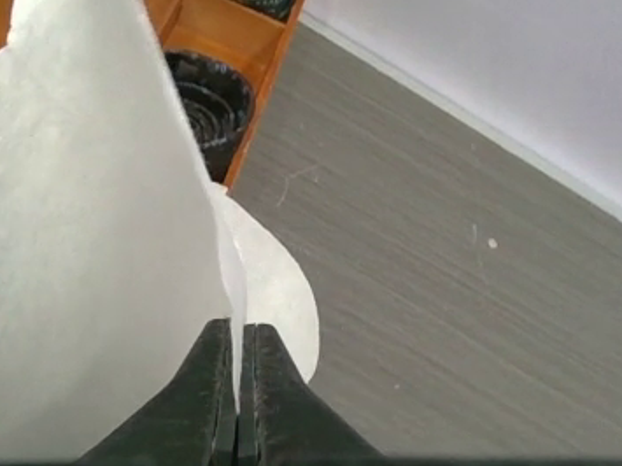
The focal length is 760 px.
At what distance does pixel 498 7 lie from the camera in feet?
2.058

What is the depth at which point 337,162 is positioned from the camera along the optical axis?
1.972ft

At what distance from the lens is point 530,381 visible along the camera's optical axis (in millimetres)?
566

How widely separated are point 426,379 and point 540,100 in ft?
0.931

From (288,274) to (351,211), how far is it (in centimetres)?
27.3

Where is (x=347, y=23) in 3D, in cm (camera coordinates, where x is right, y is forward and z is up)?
(3.2, 69.1, 18.8)

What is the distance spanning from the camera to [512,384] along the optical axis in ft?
1.833

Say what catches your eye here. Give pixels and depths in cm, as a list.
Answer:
- white paper coffee filter (81, 240): 14.5 cm

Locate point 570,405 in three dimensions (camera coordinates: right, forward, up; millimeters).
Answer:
(189, 569, -127)

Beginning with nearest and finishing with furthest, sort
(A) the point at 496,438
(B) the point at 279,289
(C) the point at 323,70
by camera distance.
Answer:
(B) the point at 279,289
(A) the point at 496,438
(C) the point at 323,70

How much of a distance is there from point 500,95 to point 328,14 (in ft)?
0.553

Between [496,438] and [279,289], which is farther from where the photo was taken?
[496,438]

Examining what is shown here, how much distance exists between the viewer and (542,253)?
0.637 m

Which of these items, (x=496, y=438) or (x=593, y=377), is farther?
(x=593, y=377)

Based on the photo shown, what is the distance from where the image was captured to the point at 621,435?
0.574 meters

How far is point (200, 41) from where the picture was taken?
59.3 cm

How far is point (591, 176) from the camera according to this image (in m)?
0.709

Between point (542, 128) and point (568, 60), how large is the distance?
0.072 m
